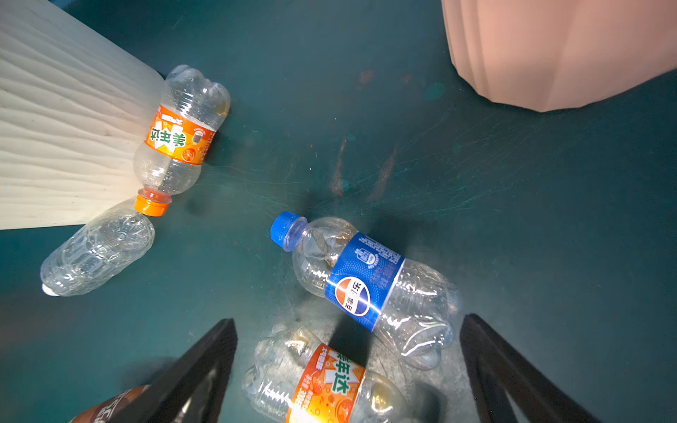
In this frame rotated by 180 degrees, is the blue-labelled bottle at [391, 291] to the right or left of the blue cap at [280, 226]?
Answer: left
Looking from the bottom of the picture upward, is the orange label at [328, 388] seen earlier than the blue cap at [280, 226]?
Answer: yes
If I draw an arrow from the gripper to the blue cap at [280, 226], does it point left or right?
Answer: left
